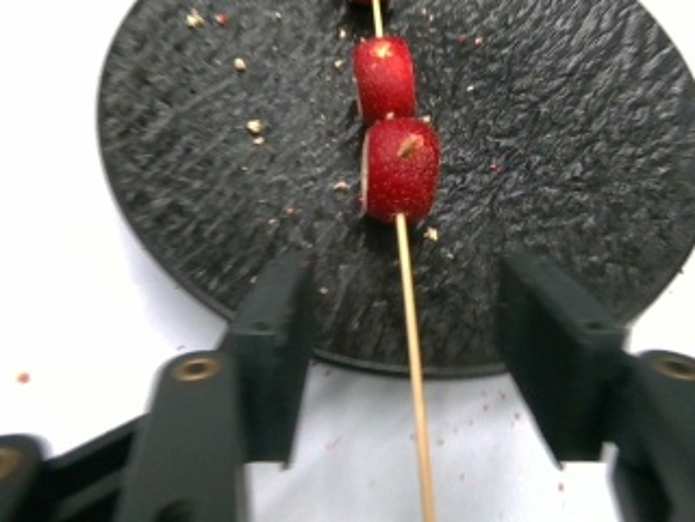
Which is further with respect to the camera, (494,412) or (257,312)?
(494,412)

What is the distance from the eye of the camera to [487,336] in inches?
4.96

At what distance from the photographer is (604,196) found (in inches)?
6.09

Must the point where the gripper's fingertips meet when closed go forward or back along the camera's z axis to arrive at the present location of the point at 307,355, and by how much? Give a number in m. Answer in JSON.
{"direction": "back", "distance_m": 0.022}

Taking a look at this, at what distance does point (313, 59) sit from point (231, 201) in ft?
0.233

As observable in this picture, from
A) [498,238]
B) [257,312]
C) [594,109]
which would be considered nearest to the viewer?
[257,312]

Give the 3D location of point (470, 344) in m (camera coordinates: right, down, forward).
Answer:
(0.033, 0.022, 0.124)

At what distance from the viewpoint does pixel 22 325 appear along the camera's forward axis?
143 millimetres

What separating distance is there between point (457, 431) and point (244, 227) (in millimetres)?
86

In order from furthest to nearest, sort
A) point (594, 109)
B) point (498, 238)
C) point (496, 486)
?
point (594, 109), point (498, 238), point (496, 486)

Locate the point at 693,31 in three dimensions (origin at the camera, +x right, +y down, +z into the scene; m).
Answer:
(0.161, -0.107, 0.214)

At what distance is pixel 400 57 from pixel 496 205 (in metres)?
0.057

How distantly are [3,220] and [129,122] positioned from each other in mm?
55

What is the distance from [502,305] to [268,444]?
53mm

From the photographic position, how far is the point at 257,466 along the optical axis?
5.07 inches

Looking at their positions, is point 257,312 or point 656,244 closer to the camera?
point 257,312

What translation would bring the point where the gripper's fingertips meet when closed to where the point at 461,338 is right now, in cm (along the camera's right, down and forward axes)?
(1.9, 1.3, 1.2)

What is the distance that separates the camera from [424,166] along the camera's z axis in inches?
4.87

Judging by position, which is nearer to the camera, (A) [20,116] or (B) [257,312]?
(B) [257,312]

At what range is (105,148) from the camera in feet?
0.467

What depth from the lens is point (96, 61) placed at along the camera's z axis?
0.188 metres

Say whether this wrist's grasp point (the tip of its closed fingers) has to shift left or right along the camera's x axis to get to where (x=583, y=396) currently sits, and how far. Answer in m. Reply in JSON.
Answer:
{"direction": "right", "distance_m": 0.025}

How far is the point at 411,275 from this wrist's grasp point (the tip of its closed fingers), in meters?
0.028

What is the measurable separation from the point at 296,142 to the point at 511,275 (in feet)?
0.317

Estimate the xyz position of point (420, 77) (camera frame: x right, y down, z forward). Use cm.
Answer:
(2.8, -7.1, 18.1)

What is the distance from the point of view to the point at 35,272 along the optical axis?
15.0 centimetres

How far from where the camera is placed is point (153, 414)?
6.1 centimetres
